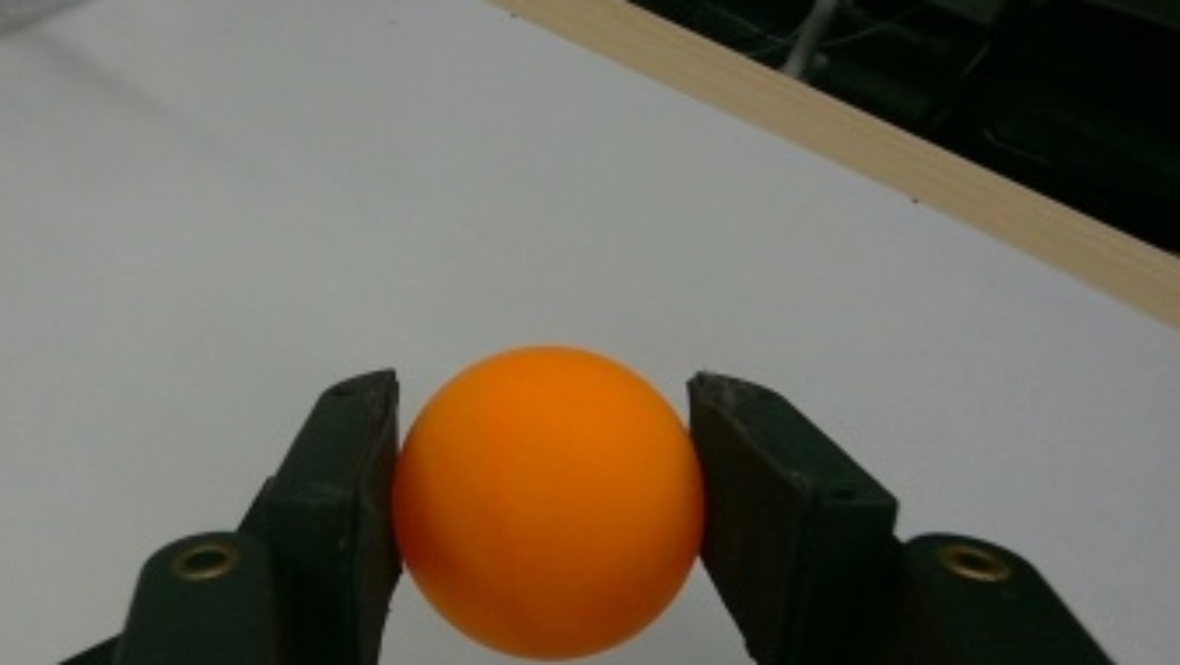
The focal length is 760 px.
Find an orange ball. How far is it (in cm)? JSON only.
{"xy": [547, 505], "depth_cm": 8.0}
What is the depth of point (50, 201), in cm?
25.5
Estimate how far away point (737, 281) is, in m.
0.268
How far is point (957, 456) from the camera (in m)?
0.233
